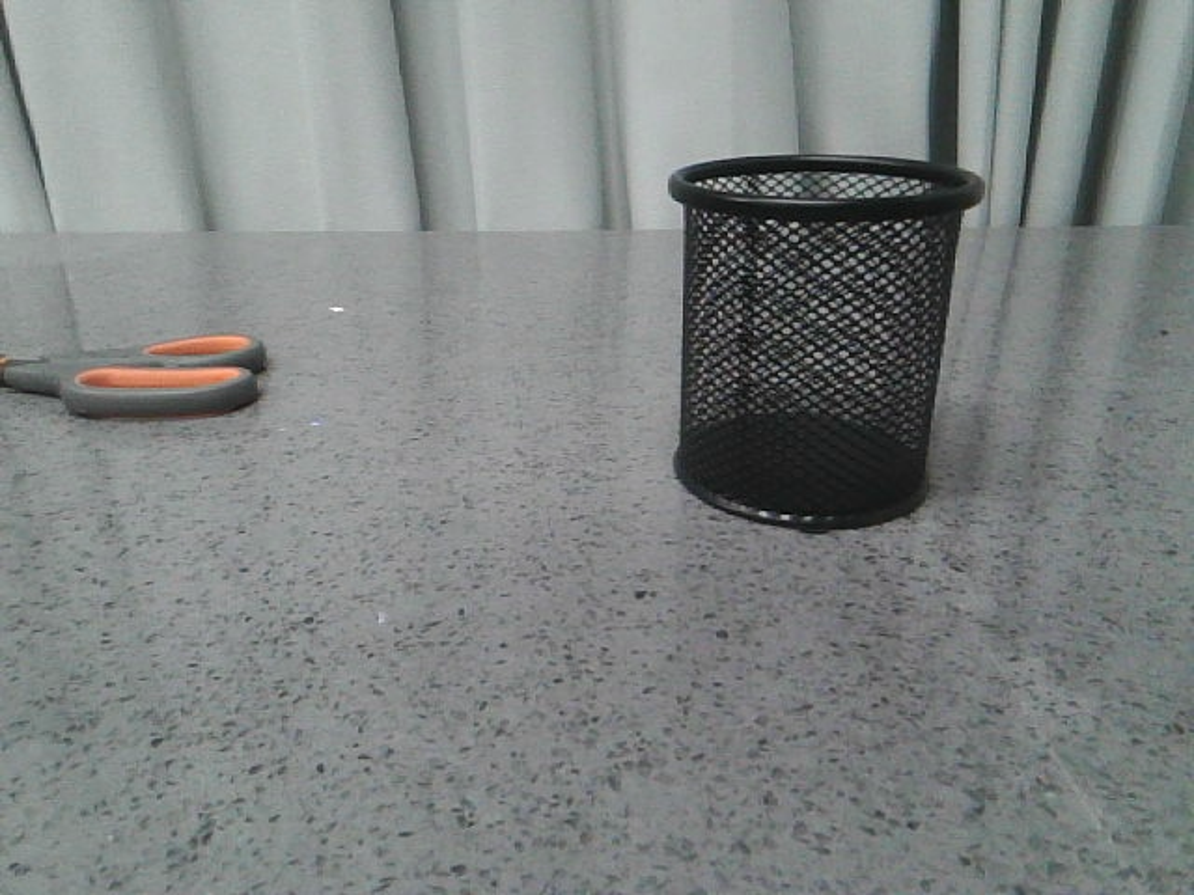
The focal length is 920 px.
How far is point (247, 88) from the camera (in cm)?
67.7
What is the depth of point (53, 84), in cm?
62.7
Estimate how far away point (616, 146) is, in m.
0.706
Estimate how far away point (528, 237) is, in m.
0.676
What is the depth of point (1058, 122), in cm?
66.9
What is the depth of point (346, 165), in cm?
65.1
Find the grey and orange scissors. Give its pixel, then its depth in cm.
(168, 377), 37.1 cm
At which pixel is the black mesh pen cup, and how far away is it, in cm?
(816, 329), 24.9 cm
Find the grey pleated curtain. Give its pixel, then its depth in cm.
(116, 114), 63.7 cm
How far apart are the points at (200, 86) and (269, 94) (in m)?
0.051
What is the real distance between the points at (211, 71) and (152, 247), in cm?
13.8
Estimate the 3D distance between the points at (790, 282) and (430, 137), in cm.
52.1
